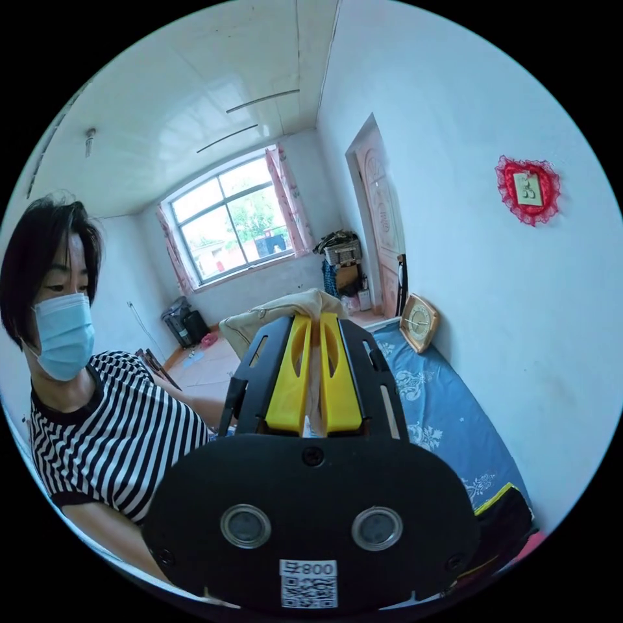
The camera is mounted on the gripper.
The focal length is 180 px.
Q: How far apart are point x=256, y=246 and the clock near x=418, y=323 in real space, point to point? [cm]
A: Roughly 342.6 cm
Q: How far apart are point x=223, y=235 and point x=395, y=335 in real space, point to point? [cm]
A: Roughly 379.4 cm
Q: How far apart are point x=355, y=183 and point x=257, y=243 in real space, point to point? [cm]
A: Roughly 233.5 cm
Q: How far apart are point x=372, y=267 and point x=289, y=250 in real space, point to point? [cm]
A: Roughly 179.9 cm
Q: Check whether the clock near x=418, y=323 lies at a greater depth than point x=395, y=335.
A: No
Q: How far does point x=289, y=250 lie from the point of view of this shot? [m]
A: Roughly 3.582 m
